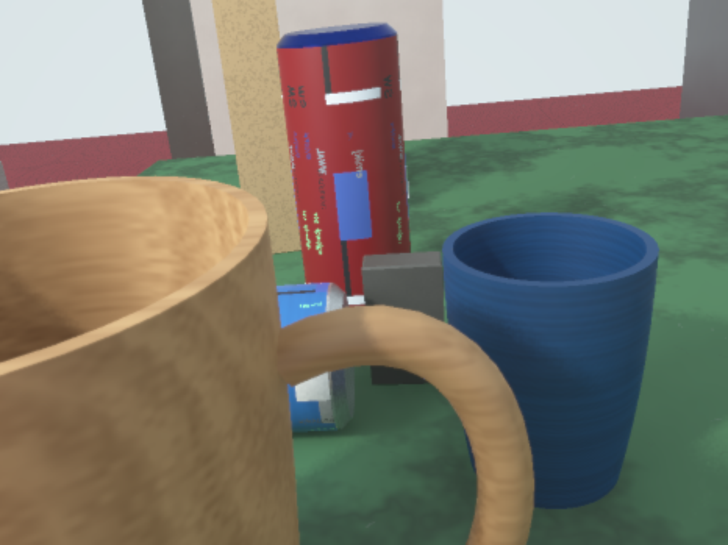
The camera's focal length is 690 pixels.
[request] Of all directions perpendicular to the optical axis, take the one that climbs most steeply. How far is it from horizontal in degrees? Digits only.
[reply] 67
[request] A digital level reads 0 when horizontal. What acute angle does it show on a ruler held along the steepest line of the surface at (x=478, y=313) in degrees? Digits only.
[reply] 89
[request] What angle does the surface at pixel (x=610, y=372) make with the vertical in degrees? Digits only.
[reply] 3
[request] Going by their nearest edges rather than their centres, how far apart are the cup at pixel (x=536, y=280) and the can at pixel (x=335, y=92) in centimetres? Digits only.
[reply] 8.4
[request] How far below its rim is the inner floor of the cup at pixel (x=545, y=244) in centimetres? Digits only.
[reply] 7.2
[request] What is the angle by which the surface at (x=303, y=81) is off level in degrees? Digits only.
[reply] 90
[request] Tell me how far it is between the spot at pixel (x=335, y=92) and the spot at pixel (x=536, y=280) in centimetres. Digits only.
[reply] 11.4
